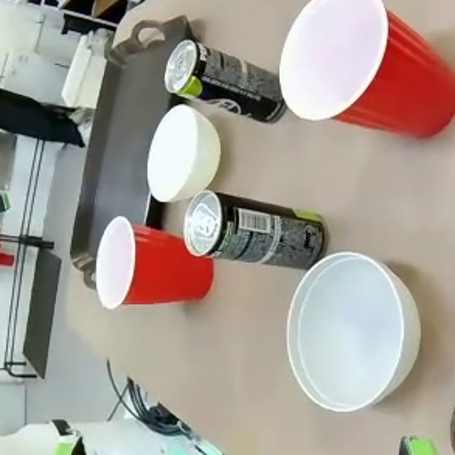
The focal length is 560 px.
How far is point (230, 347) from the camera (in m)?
0.583
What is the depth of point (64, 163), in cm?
384.2
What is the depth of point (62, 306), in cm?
370.7
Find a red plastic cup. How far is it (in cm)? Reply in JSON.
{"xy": [357, 65], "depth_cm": 32.1}
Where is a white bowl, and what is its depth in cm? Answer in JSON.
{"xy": [354, 326], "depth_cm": 43.7}
